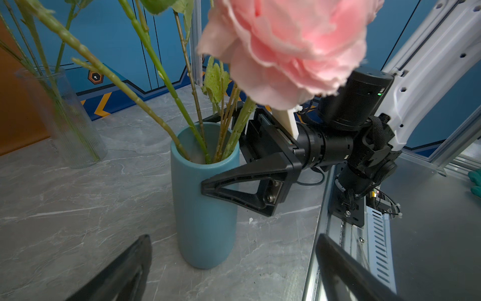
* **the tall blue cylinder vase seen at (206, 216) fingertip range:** 10.6 cm
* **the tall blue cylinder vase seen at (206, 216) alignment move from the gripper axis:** left 3.1 cm and down 6.5 cm
